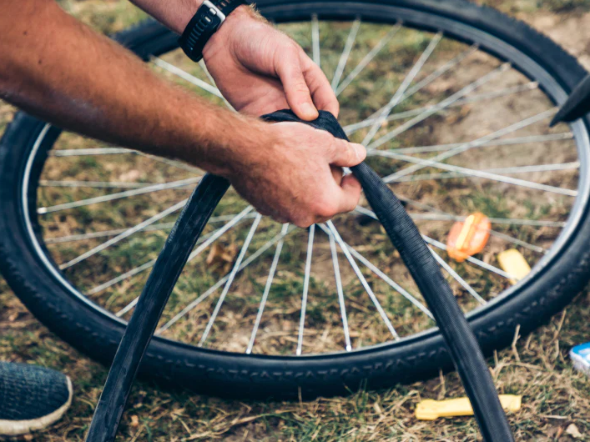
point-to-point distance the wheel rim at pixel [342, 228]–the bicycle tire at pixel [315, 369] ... 210 millimeters
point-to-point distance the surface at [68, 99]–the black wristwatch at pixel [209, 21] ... 218 millimeters
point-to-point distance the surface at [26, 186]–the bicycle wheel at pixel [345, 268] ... 362 millimeters
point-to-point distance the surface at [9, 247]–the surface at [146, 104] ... 377 millimeters
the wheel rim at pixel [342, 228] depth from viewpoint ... 1056 millimeters
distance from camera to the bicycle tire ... 889 millimeters
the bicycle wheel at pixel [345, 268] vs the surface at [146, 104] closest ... The surface at [146, 104]
